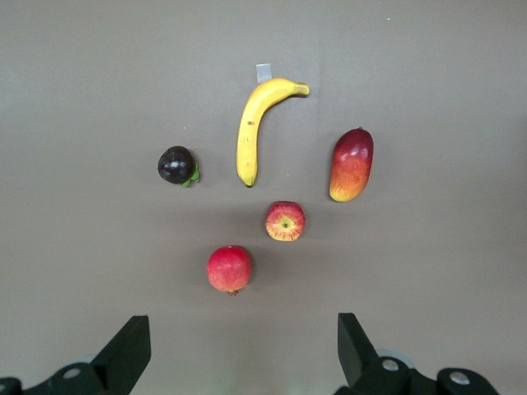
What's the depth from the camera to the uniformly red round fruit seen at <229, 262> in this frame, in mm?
It's roughly 529 millimetres from the lens.

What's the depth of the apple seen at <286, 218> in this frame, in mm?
It's roughly 515 millimetres from the lens.

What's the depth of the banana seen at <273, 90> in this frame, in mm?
It's roughly 501 millimetres from the lens.

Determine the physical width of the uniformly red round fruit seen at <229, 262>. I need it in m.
About 0.074 metres, judging by the image.

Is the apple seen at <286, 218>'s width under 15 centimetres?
Yes.

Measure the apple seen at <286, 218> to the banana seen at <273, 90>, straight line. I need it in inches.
Approximately 8.0 inches.

